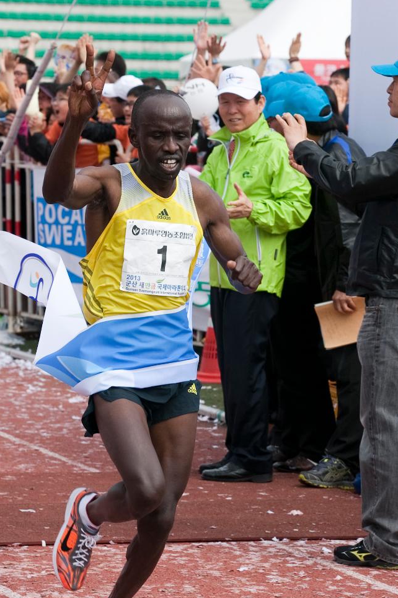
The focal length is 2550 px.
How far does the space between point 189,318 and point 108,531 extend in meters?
3.44

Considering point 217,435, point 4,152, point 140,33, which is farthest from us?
point 140,33

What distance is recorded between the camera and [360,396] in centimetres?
1314

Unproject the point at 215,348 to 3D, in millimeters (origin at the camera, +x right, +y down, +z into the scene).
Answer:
(132, 396, 20499)

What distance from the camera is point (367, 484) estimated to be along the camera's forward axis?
1209 centimetres

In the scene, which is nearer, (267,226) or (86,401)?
(267,226)

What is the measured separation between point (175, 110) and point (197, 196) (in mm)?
637

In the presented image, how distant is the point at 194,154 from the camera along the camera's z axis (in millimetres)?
22430

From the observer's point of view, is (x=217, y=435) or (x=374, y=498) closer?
(x=374, y=498)

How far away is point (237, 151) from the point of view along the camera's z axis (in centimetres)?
1516

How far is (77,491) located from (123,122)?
1294 centimetres

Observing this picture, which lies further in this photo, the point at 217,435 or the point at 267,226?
the point at 217,435

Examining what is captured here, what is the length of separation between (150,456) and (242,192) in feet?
15.8

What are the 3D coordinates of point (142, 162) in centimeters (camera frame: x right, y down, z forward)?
(-20, -49, 919)

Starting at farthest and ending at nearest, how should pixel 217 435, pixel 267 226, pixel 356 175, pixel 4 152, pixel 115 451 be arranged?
pixel 4 152
pixel 217 435
pixel 267 226
pixel 356 175
pixel 115 451

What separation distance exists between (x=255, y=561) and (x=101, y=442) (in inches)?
225

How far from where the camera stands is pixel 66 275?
9.56 meters

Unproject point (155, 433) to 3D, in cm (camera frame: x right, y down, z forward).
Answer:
(-16, 48, 911)

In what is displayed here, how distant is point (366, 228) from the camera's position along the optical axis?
39.6ft

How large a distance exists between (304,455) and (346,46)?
851 centimetres

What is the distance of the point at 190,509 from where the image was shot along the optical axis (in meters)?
13.7

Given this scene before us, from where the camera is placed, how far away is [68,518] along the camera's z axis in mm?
9336

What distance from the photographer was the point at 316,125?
14737 millimetres
